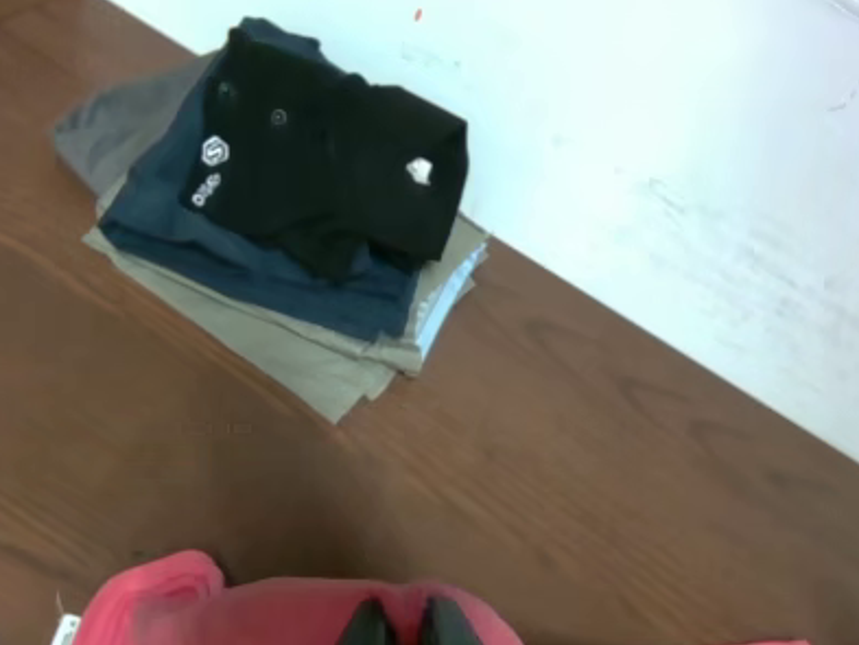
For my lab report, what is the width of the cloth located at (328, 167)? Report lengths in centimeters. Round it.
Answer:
22 centimetres
